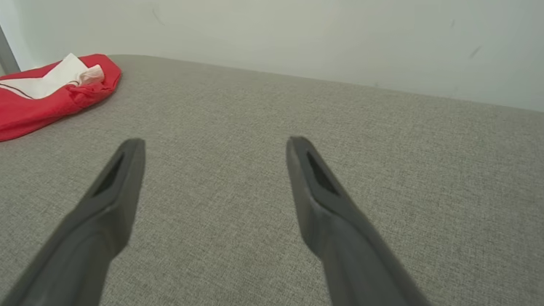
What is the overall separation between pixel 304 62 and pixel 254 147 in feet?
1.08

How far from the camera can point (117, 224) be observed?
0.266 feet

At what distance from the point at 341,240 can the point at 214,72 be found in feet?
1.37

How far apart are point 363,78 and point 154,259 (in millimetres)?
438

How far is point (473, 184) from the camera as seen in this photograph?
25.3 centimetres

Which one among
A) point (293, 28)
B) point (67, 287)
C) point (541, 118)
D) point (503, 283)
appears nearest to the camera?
point (67, 287)

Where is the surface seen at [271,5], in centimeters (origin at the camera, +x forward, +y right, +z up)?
(55.9, -0.1, 23.7)

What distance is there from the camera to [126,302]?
0.20 m

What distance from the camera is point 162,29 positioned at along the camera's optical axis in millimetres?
685

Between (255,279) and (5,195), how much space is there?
0.23 meters

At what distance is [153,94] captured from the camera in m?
0.40

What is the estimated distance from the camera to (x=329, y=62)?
0.57 metres

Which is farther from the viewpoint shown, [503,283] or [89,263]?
[503,283]

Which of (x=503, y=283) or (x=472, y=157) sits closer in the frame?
(x=503, y=283)

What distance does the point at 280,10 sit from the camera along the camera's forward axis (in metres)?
0.56

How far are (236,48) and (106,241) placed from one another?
1.938 ft

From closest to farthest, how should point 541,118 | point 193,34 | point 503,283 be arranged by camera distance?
1. point 503,283
2. point 541,118
3. point 193,34

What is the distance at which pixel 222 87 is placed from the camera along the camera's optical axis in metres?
0.41

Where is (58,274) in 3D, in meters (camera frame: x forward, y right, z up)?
(0.062, -0.039, -0.023)

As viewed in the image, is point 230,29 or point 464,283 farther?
point 230,29

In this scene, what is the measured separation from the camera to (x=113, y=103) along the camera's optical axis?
0.39m

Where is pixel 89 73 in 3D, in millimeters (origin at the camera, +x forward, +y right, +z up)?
(414, -229, 101)

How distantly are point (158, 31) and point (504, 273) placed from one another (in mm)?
682
